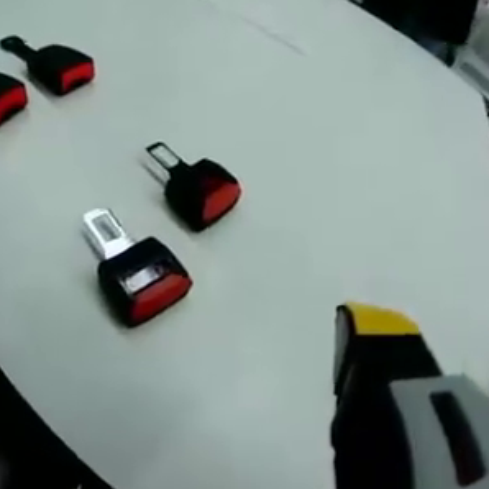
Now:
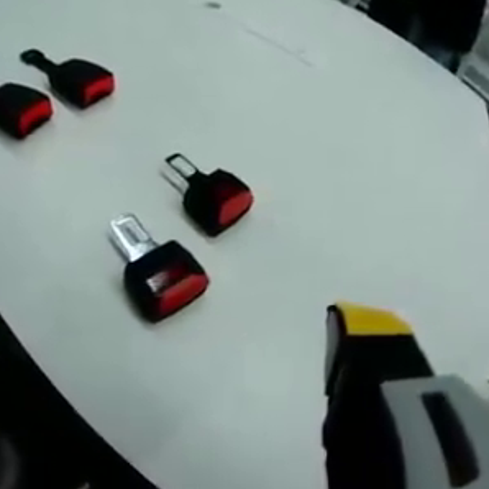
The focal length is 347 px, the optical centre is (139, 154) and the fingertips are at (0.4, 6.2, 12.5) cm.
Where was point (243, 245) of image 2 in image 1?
[229, 241]
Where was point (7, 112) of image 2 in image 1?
out of view
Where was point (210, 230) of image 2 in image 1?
[194, 225]
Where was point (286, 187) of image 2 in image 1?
[274, 179]
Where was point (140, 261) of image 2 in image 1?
[115, 259]
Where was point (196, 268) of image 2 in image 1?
[176, 267]
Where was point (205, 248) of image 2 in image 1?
[188, 245]
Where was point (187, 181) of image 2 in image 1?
[169, 172]
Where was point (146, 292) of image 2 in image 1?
[122, 294]
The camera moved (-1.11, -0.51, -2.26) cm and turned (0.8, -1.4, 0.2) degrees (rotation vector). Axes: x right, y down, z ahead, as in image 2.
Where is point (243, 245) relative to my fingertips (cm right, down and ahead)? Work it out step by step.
Same point in image 1: (229, 241)
Lens distortion: small
With the camera's turn undone = (229, 241) rotated by (-0.8, 1.4, -0.2) degrees = (239, 246)
Shift in x = 239 − 243 = -4 px, too small to triangulate
Estimated depth ≈ 28.5 cm
Right of the camera ≈ 9.0 cm
Down from the camera ≈ 7.9 cm
Offset = (right, down, depth) − fingertips = (9.0, 7.9, 28.5) − (0.4, 6.2, 12.5) = (8.6, 1.7, 16.0) cm
Between the fingers? no
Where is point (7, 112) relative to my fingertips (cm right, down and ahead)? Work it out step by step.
Same point in image 1: out of view, so can't triangulate
Estimated depth ≈ 33.2 cm
Right of the camera ≈ -13.4 cm
Down from the camera ≈ -4.2 cm
Offset = (right, down, depth) − fingertips = (-13.4, -4.2, 33.2) − (0.4, 6.2, 12.5) = (-13.8, -10.4, 20.7) cm
Between the fingers? no
